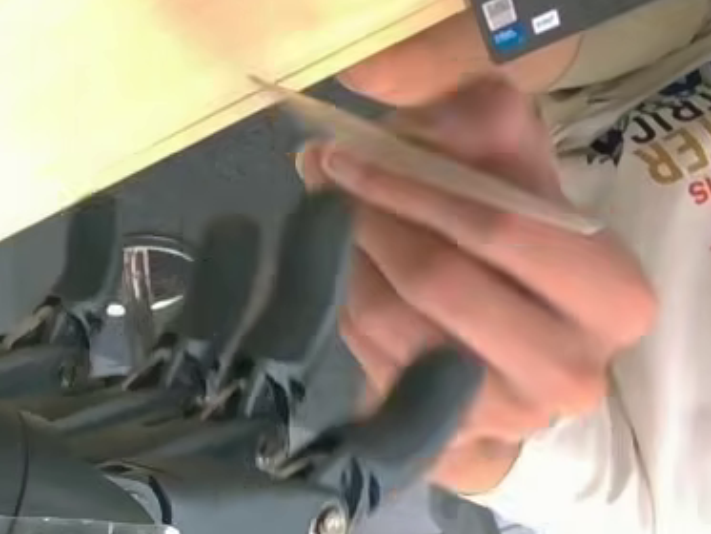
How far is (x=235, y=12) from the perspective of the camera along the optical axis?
0.437 m

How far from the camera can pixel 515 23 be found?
0.486 m

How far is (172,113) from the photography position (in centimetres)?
49.6

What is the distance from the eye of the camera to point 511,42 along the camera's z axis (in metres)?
0.501

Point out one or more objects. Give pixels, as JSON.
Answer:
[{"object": "card", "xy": [426, 163]}]

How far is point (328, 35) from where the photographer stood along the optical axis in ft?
1.541

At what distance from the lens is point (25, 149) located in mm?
492

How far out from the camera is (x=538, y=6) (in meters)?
0.477

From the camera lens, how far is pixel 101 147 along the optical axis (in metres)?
0.510
